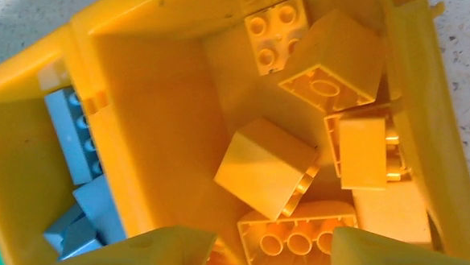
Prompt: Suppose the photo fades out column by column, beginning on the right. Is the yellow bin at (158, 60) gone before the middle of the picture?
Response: No.

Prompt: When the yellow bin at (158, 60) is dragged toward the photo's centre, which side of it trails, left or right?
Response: Left.

